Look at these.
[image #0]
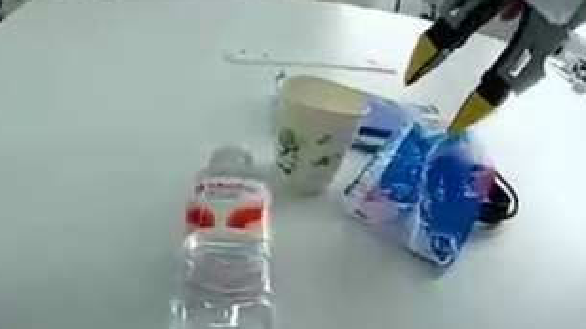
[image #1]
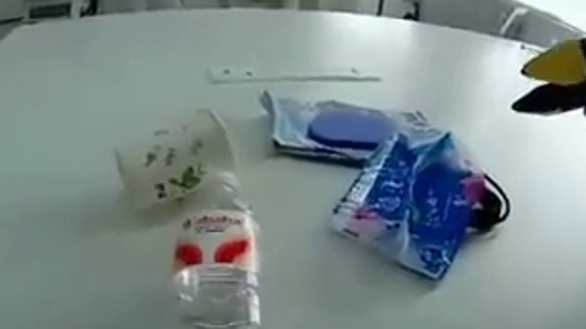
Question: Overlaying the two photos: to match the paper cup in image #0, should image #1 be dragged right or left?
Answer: right

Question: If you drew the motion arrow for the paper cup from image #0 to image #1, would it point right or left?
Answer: left

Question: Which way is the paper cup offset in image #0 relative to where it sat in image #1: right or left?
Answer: right

